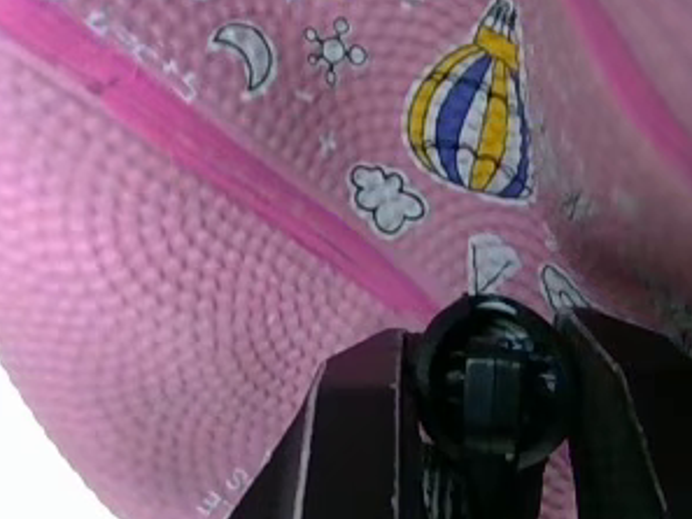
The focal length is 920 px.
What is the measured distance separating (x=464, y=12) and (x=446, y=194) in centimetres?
2.1

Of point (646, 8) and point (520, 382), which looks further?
point (520, 382)

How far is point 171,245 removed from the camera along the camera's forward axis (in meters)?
0.094

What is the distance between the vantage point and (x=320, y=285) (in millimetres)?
104

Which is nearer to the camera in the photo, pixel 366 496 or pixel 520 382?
pixel 366 496

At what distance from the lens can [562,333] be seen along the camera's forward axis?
94 mm

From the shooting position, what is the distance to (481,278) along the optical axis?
111 millimetres

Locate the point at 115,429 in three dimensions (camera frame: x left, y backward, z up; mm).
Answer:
(27, -108, -20)

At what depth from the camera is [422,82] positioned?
105 millimetres

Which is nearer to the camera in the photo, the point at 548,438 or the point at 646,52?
the point at 646,52

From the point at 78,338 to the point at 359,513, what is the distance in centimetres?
4.5

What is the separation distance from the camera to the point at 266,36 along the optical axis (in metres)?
0.095

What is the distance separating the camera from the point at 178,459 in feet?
0.358

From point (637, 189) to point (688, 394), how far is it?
0.018 m

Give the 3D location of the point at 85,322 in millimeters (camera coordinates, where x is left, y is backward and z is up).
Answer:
(27, -97, -7)

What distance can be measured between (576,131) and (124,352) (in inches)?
2.06

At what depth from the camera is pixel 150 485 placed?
11.2 centimetres

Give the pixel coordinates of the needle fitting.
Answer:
(483,387)
